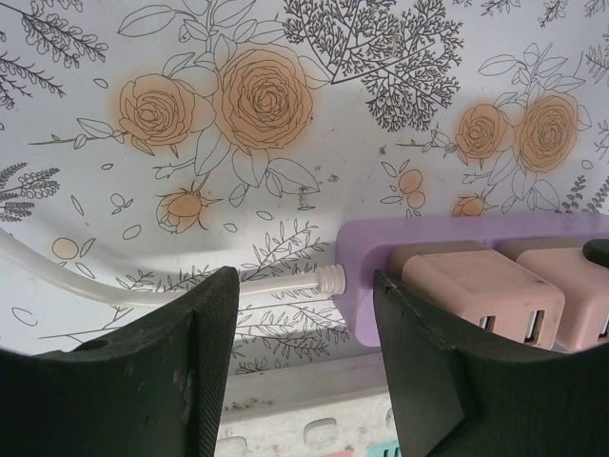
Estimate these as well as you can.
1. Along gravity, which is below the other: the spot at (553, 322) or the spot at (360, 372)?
the spot at (360, 372)
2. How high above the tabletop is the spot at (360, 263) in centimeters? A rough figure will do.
3 cm
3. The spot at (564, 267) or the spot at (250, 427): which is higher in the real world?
the spot at (564, 267)
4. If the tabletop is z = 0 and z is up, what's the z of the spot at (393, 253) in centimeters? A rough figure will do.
4 cm
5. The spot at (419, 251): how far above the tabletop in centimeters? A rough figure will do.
5 cm
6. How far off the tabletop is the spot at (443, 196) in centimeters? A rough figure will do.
0 cm
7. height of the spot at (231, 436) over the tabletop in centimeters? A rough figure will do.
3 cm
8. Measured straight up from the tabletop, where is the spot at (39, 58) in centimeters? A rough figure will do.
0 cm
